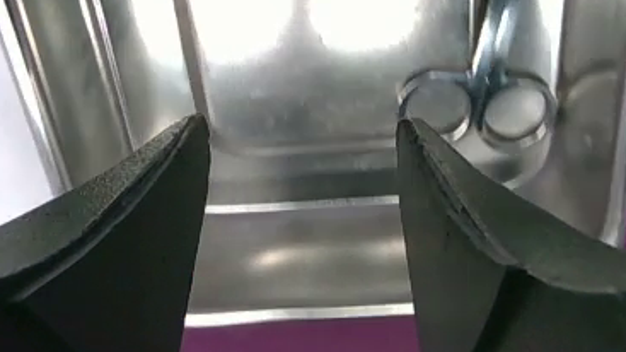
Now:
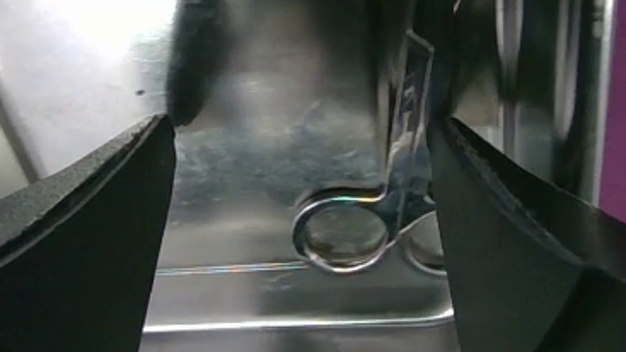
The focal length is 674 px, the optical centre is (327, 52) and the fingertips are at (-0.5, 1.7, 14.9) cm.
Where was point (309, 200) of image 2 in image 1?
[412, 80]
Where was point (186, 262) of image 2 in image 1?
[303, 136]
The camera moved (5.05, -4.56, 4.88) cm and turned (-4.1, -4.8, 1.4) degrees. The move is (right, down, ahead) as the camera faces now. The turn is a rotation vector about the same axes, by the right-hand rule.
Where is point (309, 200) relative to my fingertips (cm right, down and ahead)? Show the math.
In image 1: (412, 80)
Lens distortion: small
Corrected for the turn = (412, 80) rotated by (4.1, 4.8, -1.4) degrees = (470, 29)
Shift in y = 29 - 200 = -171 px
Pixels from centre = 29 - 52 = -23 px
Depth = (focal length * move down - pixels from centre * move ahead) / shift = (674 * (-4.56) - (-23) * 4.88) / (-171) = (-3073.44 - (-112.24)) / (-171) = -2961.2 / (-171) = 17.3 cm
Right of the camera = (x - centre x) * depth / focal length = (309 - 327) * 17.3 / 674 = -0.5 cm
Down from the camera = (y - centre y) * depth / focal length = (200 - 52) * 17.3 / 674 = 3.8 cm
Offset = (right, down, depth) - fingertips = (-0.5, 3.8, 17.3) - (-0.5, 1.7, 14.9) = (0.0, 2.1, 2.4) cm
Between the fingers? no
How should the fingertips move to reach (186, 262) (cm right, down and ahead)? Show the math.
In image 1: (303, 136)
Lens distortion: small
Corrected for the turn = (303, 136) rotated by (4.1, 4.8, -1.4) degrees = (361, 87)
Shift in x = 361 - 186 = 175 px
Pixels from centre = 361 - 327 = 34 px
Depth = (focal length * move right - pixels from centre * move ahead) / shift = (674 * 5.05 - 34 * 4.88) / 175 = (3403.7 - 165.92) / 175 = 3237.78 / 175 = 18.5 cm
Right of the camera = (x - centre x) * depth / focal length = (186 - 327) * 18.5 / 674 = -3.9 cm
Down from the camera = (y - centre y) * depth / focal length = (262 - 52) * 18.5 / 674 = 5.8 cm
Offset = (right, down, depth) - fingertips = (-3.9, 5.8, 18.5) - (-0.5, 1.7, 14.9) = (-3.4, 4.1, 3.6) cm
Between the fingers? no
